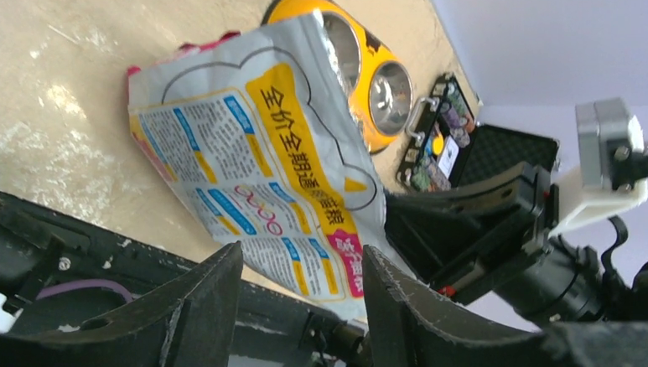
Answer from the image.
(1) For this image, determine the depth of the spot at pixel (86, 27). Reply in plain English.
Solution: Approximately 36.6 cm.
(2) What's the z-distance of the spot at pixel (432, 74) from the camera? Reply in plain English.
Solution: Close to 86.7 cm.
(3) Distance to the spot at pixel (178, 172) exceeds distance to the spot at pixel (394, 353) by how much? Reply in plain English.
Solution: Approximately 27.3 cm.
(4) What's the depth to the spot at pixel (89, 243)? Reply in plain English.
Solution: It's about 38.5 cm away.
(5) Report the depth value at the spot at pixel (329, 157). Reply in plain English.
Solution: Estimated at 26.2 cm.
(6) How far apart, point to point, are the spot at pixel (89, 243) and the spot at pixel (432, 74)? Reply in plain English.
Solution: Close to 77.6 cm.
(7) What distance separates the spot at pixel (394, 353) from the spot at pixel (178, 172)? Reply in plain English.
Solution: 32.2 cm
